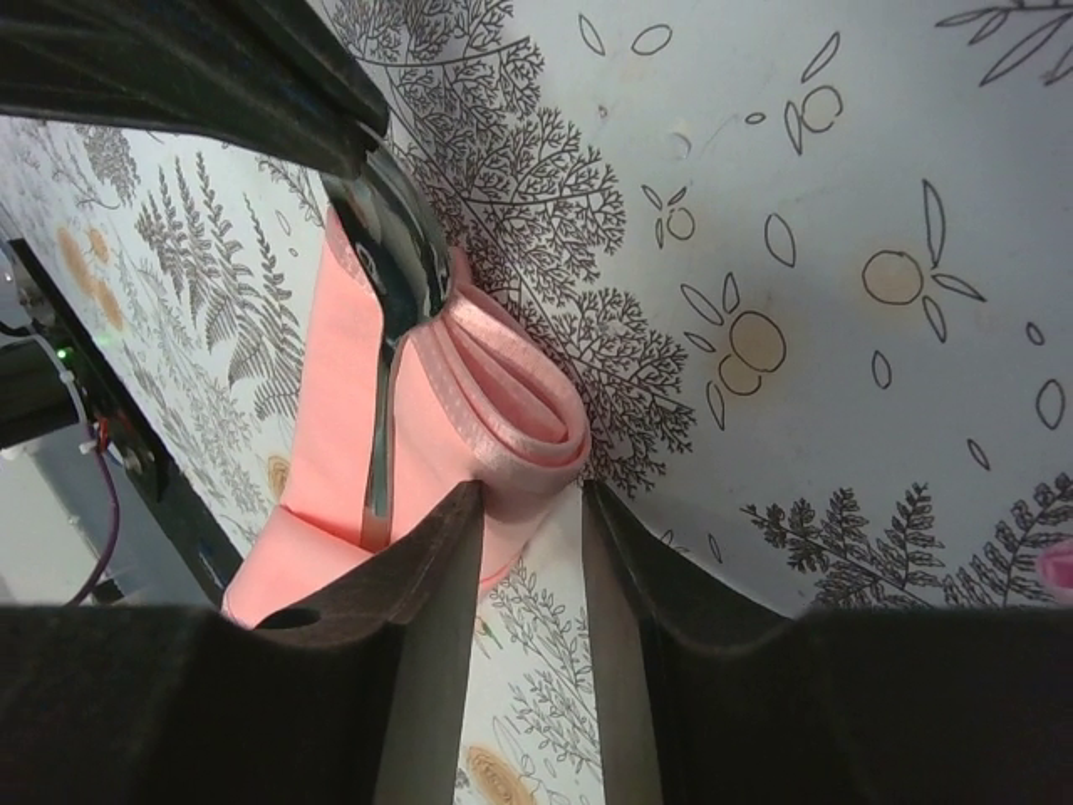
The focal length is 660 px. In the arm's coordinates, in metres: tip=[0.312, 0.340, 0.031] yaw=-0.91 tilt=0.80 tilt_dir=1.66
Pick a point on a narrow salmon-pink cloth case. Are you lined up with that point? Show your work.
Narrow salmon-pink cloth case: pixel (490, 411)
Going straight down, the gripper lands at: (531, 494)
Gap right in the image ≈ -0.006 m
Gap up in the image ≈ 0.022 m
Image right, in the arm's axes = (cos(yaw), sin(yaw)) = (cos(-0.91), sin(-0.91)) = (0.614, -0.790)
Image up, in the arm's axes = (-sin(yaw), cos(yaw)) = (0.790, 0.614)
Move = gap right * image right + gap up * image up = -0.006 * (0.614, -0.790) + 0.022 * (0.790, 0.614) = (0.014, 0.018) m
Goal = tip + move = (0.312, 0.340) + (0.014, 0.018) = (0.326, 0.358) m
Length of the move = sqrt(0.014^2 + 0.018^2) = 0.023 m
Lined up (within 0.02 m)? 0.023 >= 0.02, so no
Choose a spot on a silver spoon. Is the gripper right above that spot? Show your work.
Silver spoon: pixel (389, 222)
Going straight down, the gripper lands at: (531, 494)
Gap right in the image ≈ -0.023 m
Gap up in the image ≈ 0.060 m
Image right, in the arm's axes = (cos(yaw), sin(yaw)) = (cos(-0.91), sin(-0.91)) = (0.614, -0.790)
Image up, in the arm's axes = (-sin(yaw), cos(yaw)) = (0.790, 0.614)
Move = gap right * image right + gap up * image up = -0.023 * (0.614, -0.790) + 0.060 * (0.790, 0.614) = (0.033, 0.055) m
Goal = tip + move = (0.312, 0.340) + (0.033, 0.055) = (0.345, 0.395) m
Length of the move = sqrt(0.033^2 + 0.055^2) = 0.064 m
Lined up (within 0.02 m)? 0.064 >= 0.02, so no
